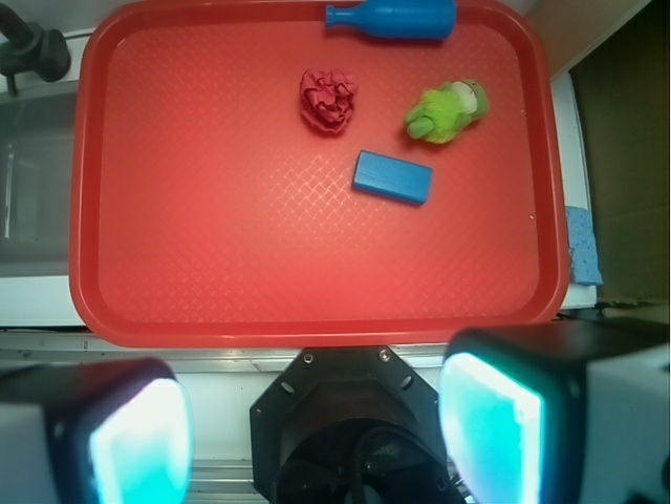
Q1. The green animal at (448, 110) is how far from the camera in metres? Round it.
A1. 0.27

Q2. Judging from the image, how far is the crumpled red cloth at (327, 100) from the blue bottle at (393, 17) in metres? Round it.
A2. 0.10

Q3. How far does point (651, 305) sit from the green animal at (448, 110) in metres? Round it.
A3. 0.23

Q4. What's the distance to the blue block at (393, 176) from the camera position in metres? Round it.
A4. 0.29

